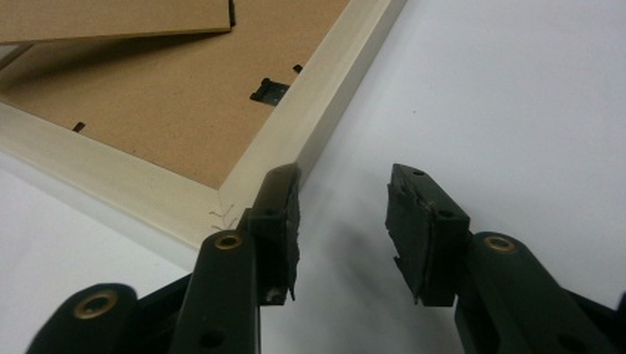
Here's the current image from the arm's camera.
<question>Checking: how far is point (x=121, y=217) from my camera right now? Report lengths in m.</question>
<answer>about 0.146 m</answer>
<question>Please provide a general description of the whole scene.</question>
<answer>A pale wooden frame with a brown backing board and small black metal fittings lies on a white surface. Another brown board is partly visible at the upper left. Two black gripper fingers with worn pads extend into view from the bottom, with a gap between them.</answer>
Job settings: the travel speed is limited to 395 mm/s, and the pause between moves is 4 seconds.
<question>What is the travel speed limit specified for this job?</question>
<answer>395 mm/s</answer>
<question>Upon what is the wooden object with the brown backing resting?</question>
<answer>It is resting on a white surface.</answer>
<question>Camera distance of the small black turn clip at (x=269, y=90)? Report lengths in m.</question>
<answer>about 0.159 m</answer>
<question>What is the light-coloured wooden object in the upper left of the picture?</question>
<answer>The back of a picture frame</answer>
